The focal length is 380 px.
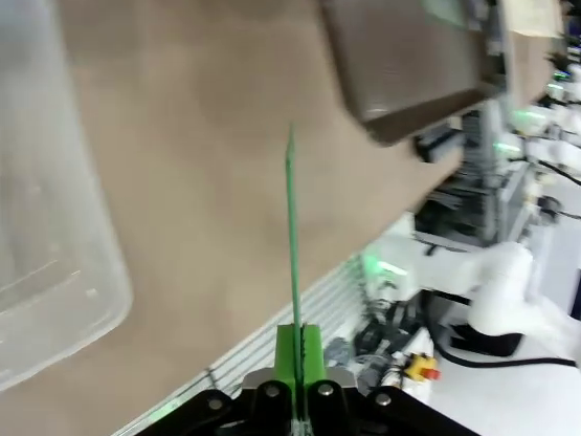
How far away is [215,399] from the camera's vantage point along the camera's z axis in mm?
102

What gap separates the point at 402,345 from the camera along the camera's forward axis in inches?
46.57

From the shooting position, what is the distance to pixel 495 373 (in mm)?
2357

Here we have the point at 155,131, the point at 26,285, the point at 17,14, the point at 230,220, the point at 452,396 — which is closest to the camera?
the point at 17,14

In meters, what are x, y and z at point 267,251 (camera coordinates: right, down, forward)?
(-0.034, 0.049, 0.558)

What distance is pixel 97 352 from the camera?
392 mm

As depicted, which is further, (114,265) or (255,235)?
(255,235)

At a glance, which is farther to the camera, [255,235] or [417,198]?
[417,198]

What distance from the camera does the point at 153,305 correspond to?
0.439m

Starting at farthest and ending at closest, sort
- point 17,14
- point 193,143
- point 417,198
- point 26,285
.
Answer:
point 417,198 > point 193,143 > point 26,285 > point 17,14

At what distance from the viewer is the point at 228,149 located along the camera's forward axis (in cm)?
48.0

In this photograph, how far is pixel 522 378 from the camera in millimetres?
2209

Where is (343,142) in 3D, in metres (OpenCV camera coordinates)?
(0.091, -0.130, 0.635)

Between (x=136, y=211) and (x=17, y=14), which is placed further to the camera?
(x=136, y=211)

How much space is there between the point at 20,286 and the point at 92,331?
0.115 meters

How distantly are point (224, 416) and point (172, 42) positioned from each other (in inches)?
16.32

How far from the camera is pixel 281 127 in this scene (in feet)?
1.751

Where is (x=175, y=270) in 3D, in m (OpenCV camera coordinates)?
(-0.144, 0.065, 0.456)

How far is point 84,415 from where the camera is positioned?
38.3 centimetres

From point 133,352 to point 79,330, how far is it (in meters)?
0.149

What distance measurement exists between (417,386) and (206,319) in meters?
1.085

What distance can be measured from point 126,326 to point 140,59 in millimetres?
311

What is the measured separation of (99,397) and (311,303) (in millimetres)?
556
